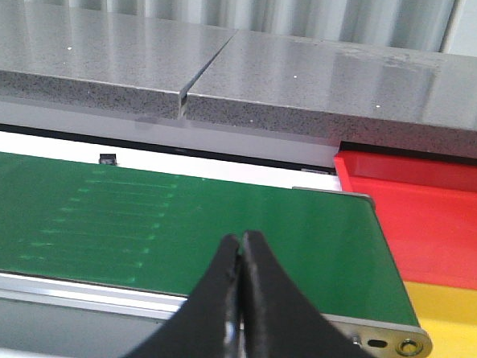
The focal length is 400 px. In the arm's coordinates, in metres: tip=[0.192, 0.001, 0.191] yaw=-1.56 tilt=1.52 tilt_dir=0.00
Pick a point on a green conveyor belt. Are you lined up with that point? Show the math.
Green conveyor belt: at (107, 224)
Going straight down, the gripper lands: below the picture
Error right in the picture ≈ -0.099 m
Error up in the picture ≈ 0.162 m
Picture right, in the arm's axes = (cos(yaw), sin(yaw)) = (cos(-1.56), sin(-1.56)) = (0.011, -1.000)
Picture up, in the arm's axes = (-sin(yaw), cos(yaw)) = (1.000, 0.011)
Move = error right * picture right + error up * picture up = -0.099 * (0.011, -1.000) + 0.162 * (1.000, 0.011) = (0.161, 0.101) m
Target = tip + move = (0.192, 0.001) + (0.161, 0.101) = (0.353, 0.102) m
Length of the move = sqrt(0.161^2 + 0.101^2) = 0.190 m
Lined up (within 0.02 m)? 0.190 >= 0.02, so no
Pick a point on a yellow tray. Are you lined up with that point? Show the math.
Yellow tray: at (459, 318)
Going straight down, the gripper lands: below the picture
Error right in the picture ≈ 0.191 m
Error up in the picture ≈ 0.160 m
Picture right, in the arm's axes = (cos(yaw), sin(yaw)) = (cos(-1.56), sin(-1.56)) = (0.011, -1.000)
Picture up, in the arm's axes = (-sin(yaw), cos(yaw)) = (1.000, 0.011)
Move = error right * picture right + error up * picture up = 0.191 * (0.011, -1.000) + 0.160 * (1.000, 0.011) = (0.162, -0.189) m
Target = tip + move = (0.192, 0.001) + (0.162, -0.189) = (0.354, -0.188) m
Length of the move = sqrt(0.162^2 + (-0.189)^2) = 0.249 m
Lined up (within 0.02 m)? 0.249 >= 0.02, so no
